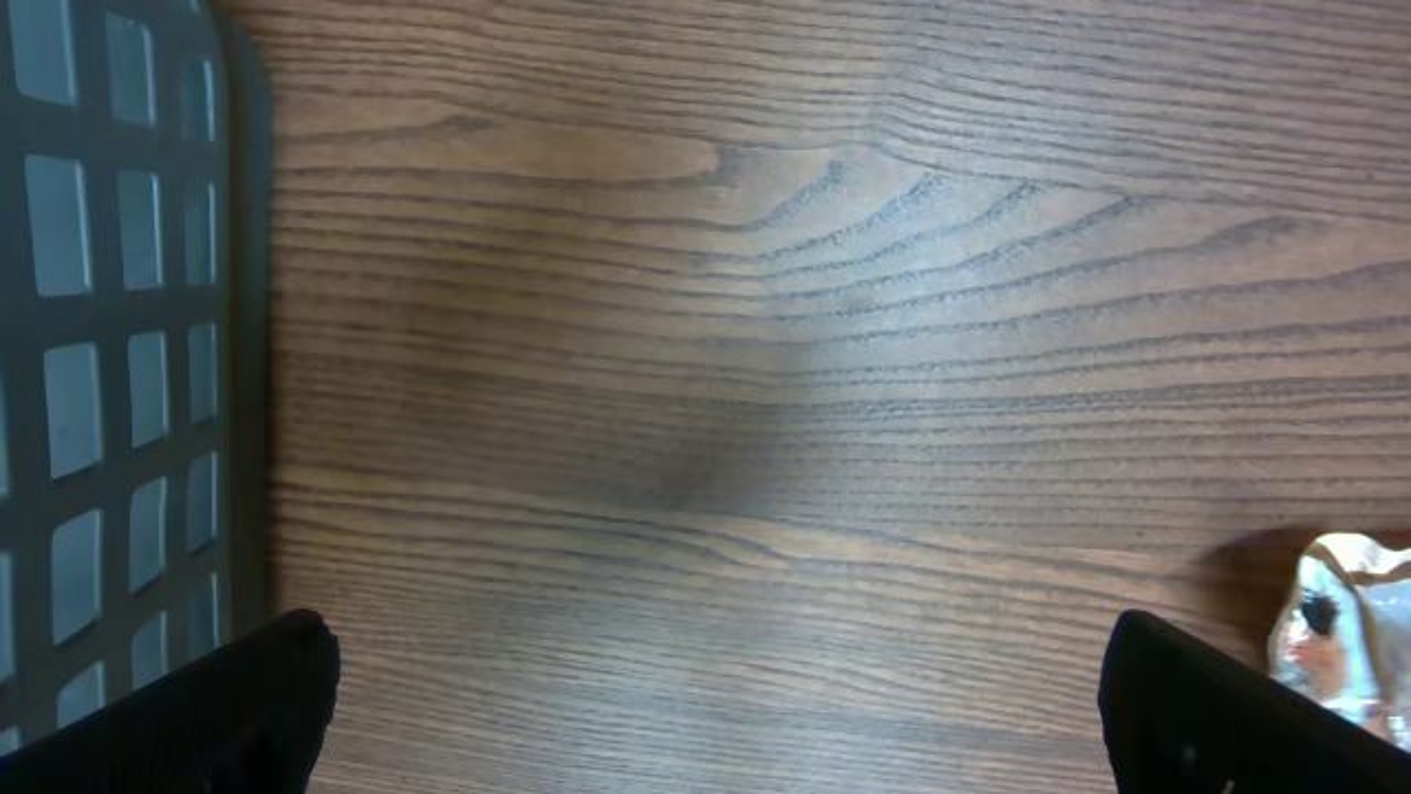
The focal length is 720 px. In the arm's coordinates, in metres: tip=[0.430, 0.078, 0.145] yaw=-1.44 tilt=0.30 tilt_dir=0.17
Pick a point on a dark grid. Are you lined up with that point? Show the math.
Dark grid: at (76, 133)
Going straight down, the gripper lands at: (711, 427)
Gap right in the image: about -0.124 m
Gap up in the image: about 0.077 m
Image right, in the arm's axes = (cos(yaw), sin(yaw)) = (cos(-1.44), sin(-1.44)) = (0.130, -0.991)
Image up, in the arm's axes = (-sin(yaw), cos(yaw)) = (0.991, 0.130)
Move = gap right * image right + gap up * image up = -0.124 * (0.130, -0.991) + 0.077 * (0.991, 0.130) = (0.060, 0.133) m
New position = tip + move = (0.430, 0.078) + (0.060, 0.133) = (0.490, 0.211) m
Distance to move = sqrt(0.060^2 + 0.133^2) = 0.146 m
Lined up (within 0.02 m)? 0.146 >= 0.02, so no
